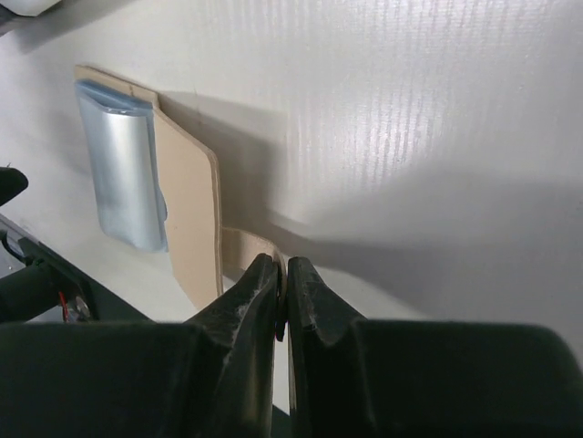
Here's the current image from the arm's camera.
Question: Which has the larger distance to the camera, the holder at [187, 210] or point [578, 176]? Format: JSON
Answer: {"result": "holder at [187, 210]"}

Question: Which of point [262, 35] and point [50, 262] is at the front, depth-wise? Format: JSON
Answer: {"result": "point [262, 35]"}

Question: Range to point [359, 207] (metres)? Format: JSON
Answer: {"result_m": 0.135}

